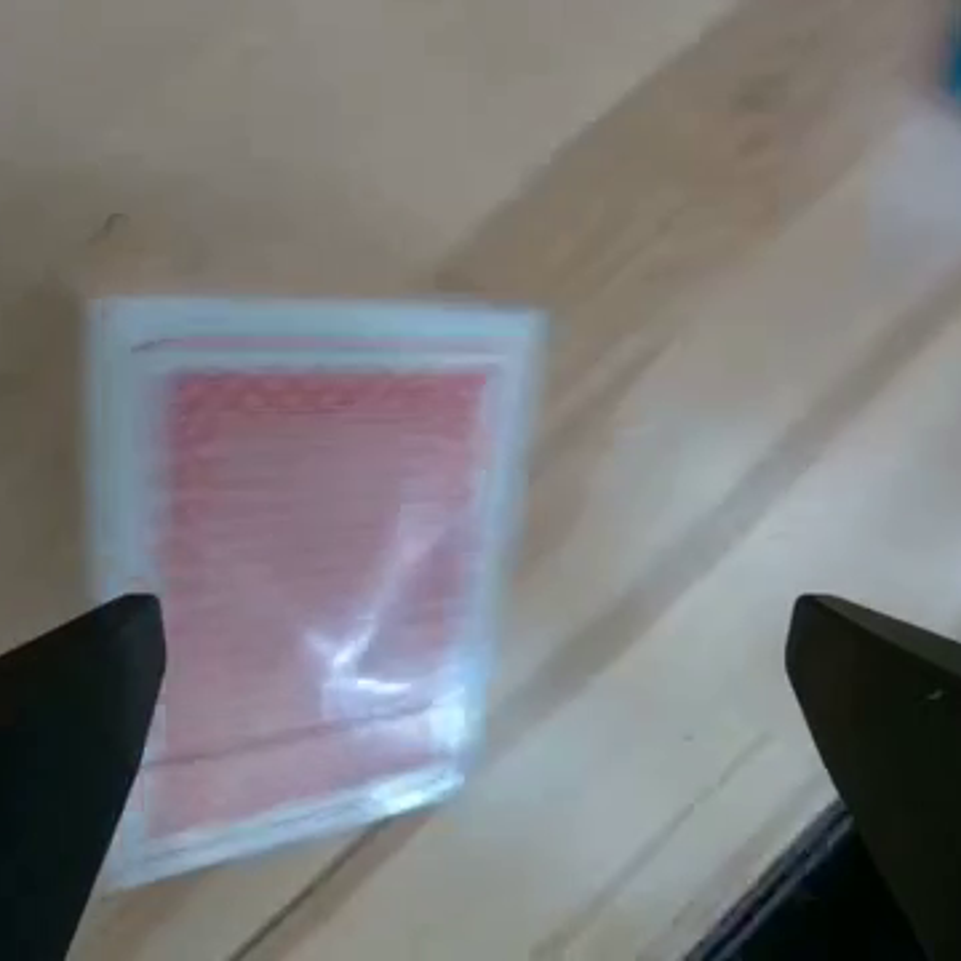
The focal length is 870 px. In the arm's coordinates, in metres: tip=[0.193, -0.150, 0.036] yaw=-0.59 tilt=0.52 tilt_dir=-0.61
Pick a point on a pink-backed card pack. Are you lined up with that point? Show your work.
Pink-backed card pack: pixel (308, 425)
Spot straight below the gripper: (328, 516)
Error right in the image ≈ -0.004 m
Error up in the image ≈ 0.017 m
Image right, in the arm's axes = (cos(yaw), sin(yaw)) = (cos(-0.59), sin(-0.59)) = (0.831, -0.556)
Image up, in the arm's axes = (-sin(yaw), cos(yaw)) = (0.556, 0.831)
Move = error right × image right + error up × image up = -0.004 × (0.831, -0.556) + 0.017 × (0.556, 0.831) = (0.006, 0.016) m
New position = tip + move = (0.193, -0.150) + (0.006, 0.016) = (0.199, -0.134) m
Length of the move = √(0.006² + 0.016²) = 0.017 m
Lined up (within 0.02 m)? 0.017 < 0.02, so yes
